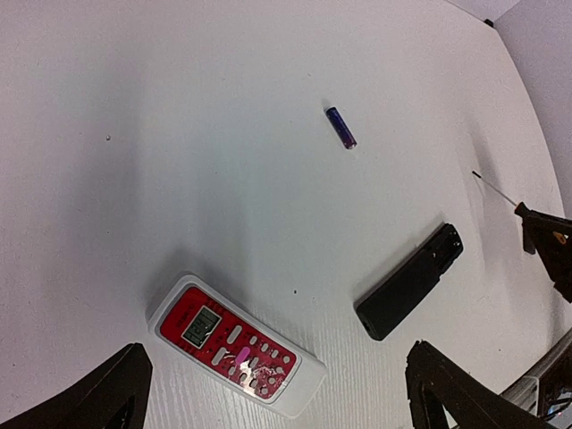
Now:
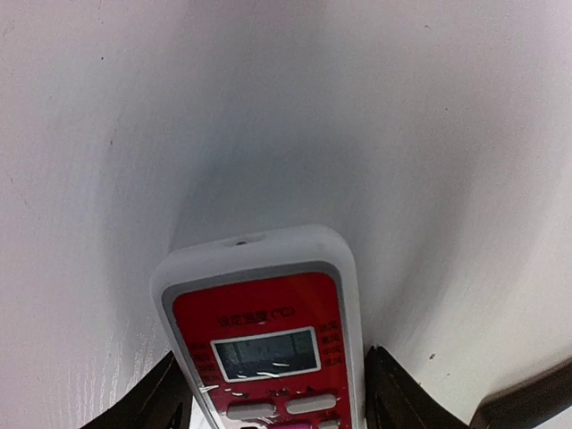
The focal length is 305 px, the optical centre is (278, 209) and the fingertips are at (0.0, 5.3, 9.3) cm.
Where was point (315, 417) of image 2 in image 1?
[244, 339]
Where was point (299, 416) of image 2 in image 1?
[237, 343]
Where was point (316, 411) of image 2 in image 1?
[238, 336]
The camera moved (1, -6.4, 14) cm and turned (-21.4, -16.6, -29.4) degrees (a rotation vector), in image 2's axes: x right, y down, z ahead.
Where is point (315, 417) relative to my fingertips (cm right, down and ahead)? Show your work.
In image 1: (244, 339)
Lens distortion: too large to triangulate
Depth by eye ≈ 7.8 cm
Right of the camera ≈ 1.2 cm
Down from the camera ≈ 6.4 cm
Offset = (right, down, depth) - fingertips = (1.2, 6.4, 7.8) - (0.0, 5.3, 9.3) = (1.2, 1.1, -1.5) cm
Between the fingers? yes
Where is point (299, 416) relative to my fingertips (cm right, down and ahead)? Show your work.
In image 1: (237, 343)
Lens distortion: too large to triangulate
Depth by eye ≈ 7.8 cm
Right of the camera ≈ 0.7 cm
Down from the camera ≈ 6.3 cm
Offset = (right, down, depth) - fingertips = (0.7, 6.3, 7.8) - (0.0, 5.3, 9.3) = (0.7, 1.0, -1.5) cm
Between the fingers? yes
